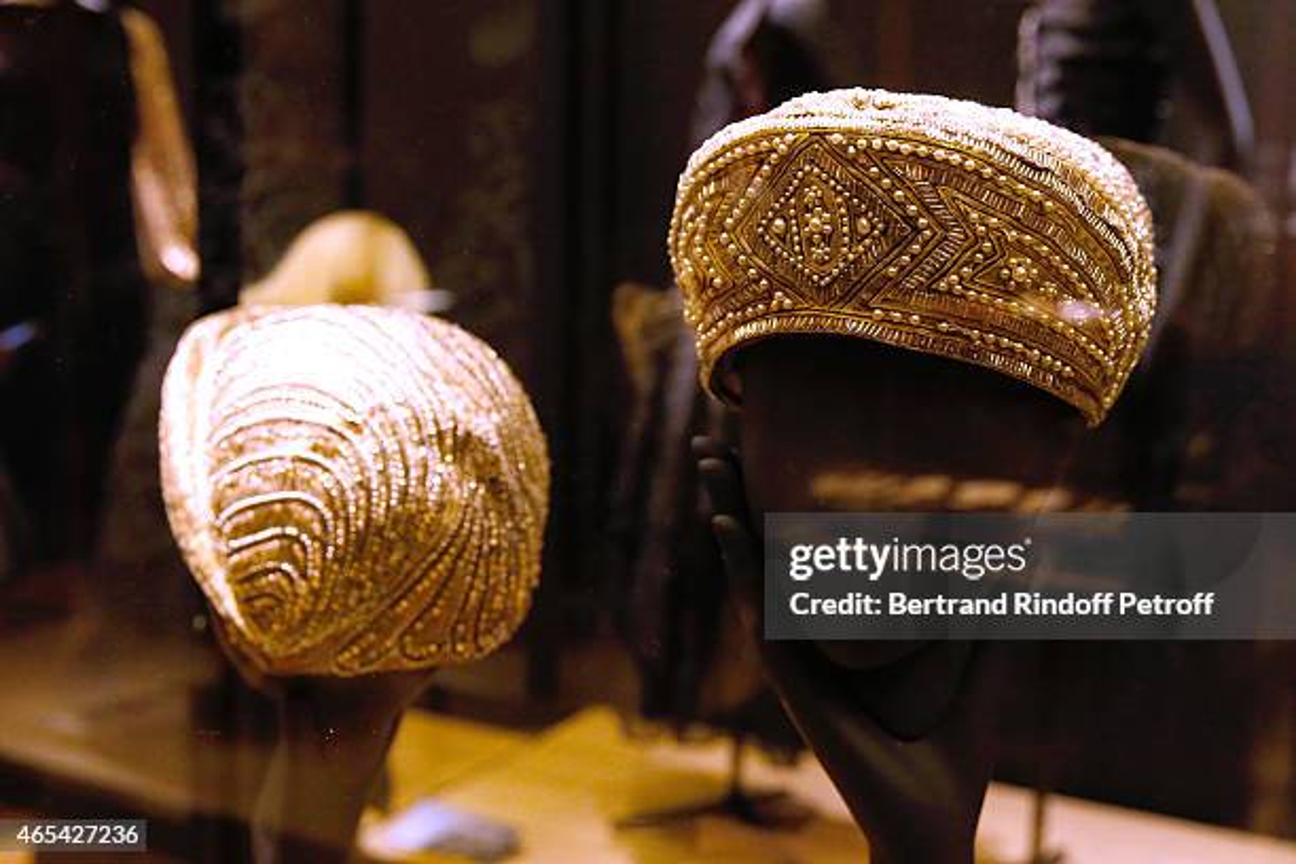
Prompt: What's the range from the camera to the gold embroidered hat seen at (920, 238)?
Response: Roughly 897 mm.

